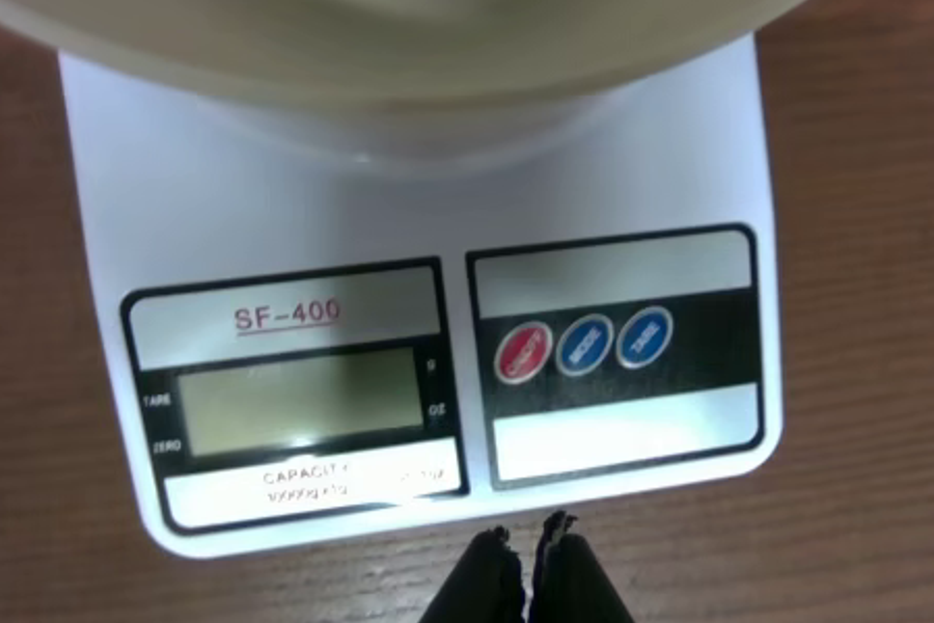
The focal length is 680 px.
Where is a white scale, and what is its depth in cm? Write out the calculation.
Location: (416, 349)
Opposite edges: (97, 311), (772, 236)
Apparent size = sqrt((772 - 97)**2 + (311 - 236)**2) = 679 px
Physical size ~ 15.1 cm
Distance from the camera = focal length * physical size / apparent size = 680 * 15.1 / 679 = 15.1 cm
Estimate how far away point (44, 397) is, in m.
0.159
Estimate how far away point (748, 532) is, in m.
0.182
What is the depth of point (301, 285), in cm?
14.7
